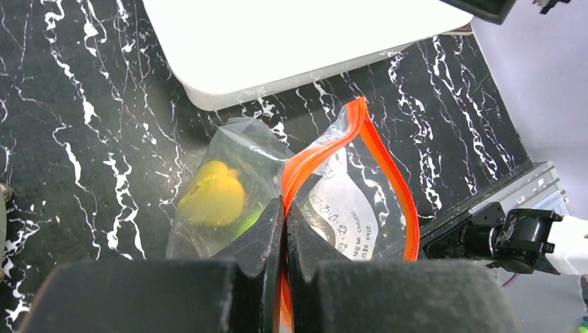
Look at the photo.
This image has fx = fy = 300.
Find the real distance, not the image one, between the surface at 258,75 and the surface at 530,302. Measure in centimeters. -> 65.8 cm
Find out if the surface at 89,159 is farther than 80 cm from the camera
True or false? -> False
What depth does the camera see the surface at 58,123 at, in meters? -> The surface at 58,123 sits about 0.358 m away.
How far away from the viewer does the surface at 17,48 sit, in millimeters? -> Looks like 355 mm.
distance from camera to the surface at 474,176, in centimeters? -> 56.5 cm from the camera.
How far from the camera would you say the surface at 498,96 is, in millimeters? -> Somewhere near 620 mm.
